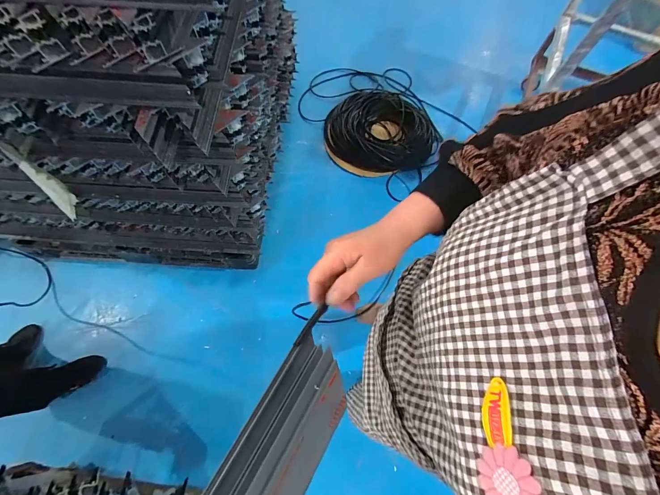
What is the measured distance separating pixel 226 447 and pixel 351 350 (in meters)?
0.545

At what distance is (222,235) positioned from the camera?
1.051 m

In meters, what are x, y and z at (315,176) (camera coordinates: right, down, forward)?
(-0.072, -0.363, 1.558)

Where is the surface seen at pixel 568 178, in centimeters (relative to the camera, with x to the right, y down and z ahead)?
(15.6, -4.5, 19.9)

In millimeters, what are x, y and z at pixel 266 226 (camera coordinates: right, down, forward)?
(-289, -96, 1381)

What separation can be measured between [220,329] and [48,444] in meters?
0.622

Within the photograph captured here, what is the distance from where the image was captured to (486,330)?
0.730ft

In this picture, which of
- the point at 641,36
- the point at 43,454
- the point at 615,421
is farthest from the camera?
the point at 641,36

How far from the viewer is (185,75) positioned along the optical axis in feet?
1.881

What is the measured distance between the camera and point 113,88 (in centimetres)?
57.5

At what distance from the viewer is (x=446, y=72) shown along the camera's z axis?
6.041ft

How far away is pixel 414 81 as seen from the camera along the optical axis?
1.767 meters

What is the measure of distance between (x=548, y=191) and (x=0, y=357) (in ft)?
5.065

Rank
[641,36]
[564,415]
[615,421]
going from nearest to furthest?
[615,421] → [564,415] → [641,36]

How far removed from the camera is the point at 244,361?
1.205 meters

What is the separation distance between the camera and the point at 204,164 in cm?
74.5

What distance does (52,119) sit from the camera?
0.632 metres

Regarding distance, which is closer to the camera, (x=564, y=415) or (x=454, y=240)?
(x=564, y=415)

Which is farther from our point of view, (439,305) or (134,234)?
(134,234)

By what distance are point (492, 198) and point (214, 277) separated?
3.964 ft

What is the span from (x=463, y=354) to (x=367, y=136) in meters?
1.491

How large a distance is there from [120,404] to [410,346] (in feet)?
4.042

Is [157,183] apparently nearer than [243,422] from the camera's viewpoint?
Yes
